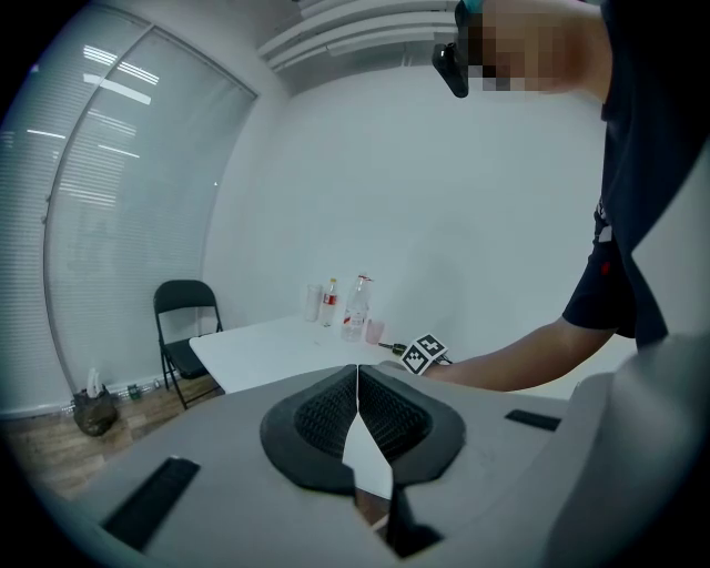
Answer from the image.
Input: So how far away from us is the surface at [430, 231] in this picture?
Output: ~68.6 centimeters
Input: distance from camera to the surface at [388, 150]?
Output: ~74.4 centimeters
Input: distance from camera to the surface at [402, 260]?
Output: ~73.6 centimeters
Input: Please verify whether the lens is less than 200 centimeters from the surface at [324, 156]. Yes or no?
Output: yes
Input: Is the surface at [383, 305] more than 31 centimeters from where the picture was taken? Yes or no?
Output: yes
